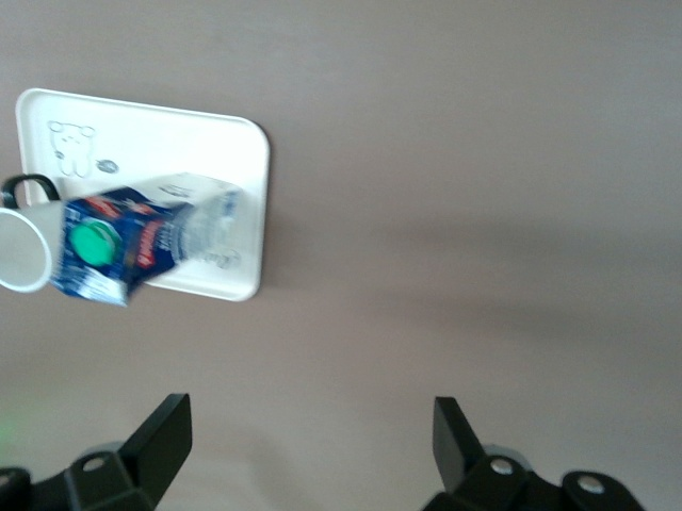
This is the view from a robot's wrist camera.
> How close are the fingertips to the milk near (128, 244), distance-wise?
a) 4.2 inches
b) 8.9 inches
b)
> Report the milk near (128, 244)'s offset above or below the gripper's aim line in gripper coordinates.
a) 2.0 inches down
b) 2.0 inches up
b)
